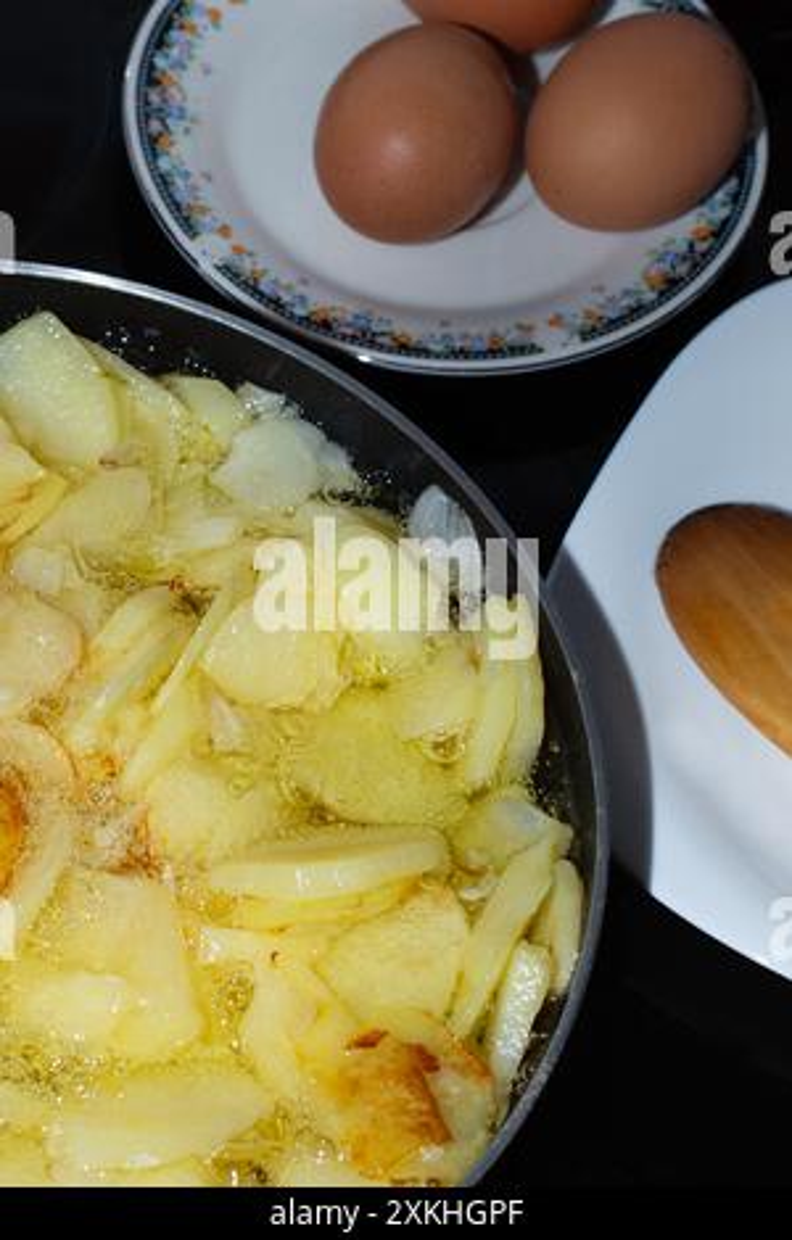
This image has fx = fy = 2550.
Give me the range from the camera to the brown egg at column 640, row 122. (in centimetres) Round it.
It's 68 centimetres away.
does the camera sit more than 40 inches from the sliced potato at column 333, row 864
No
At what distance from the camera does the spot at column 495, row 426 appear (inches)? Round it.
I'd say 27 inches.
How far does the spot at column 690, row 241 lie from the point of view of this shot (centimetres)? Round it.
Close to 72 centimetres.
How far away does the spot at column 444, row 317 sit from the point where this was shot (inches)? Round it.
It's 27 inches away.
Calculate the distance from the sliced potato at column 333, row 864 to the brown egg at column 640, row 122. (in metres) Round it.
It comes to 0.26 metres.
